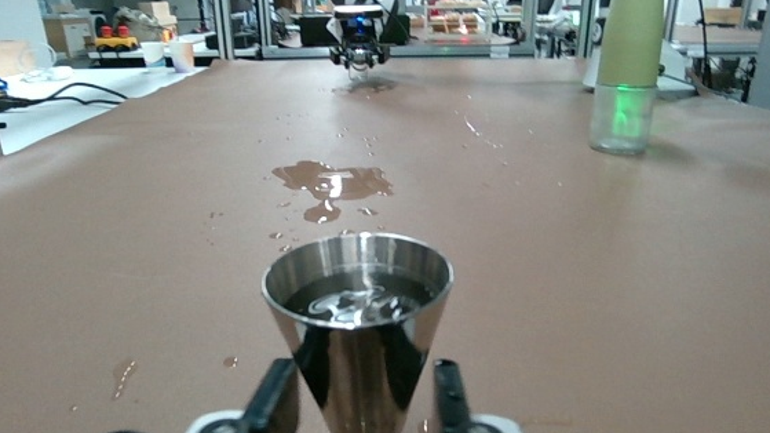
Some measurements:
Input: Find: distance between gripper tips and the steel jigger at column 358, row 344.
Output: 0.064m
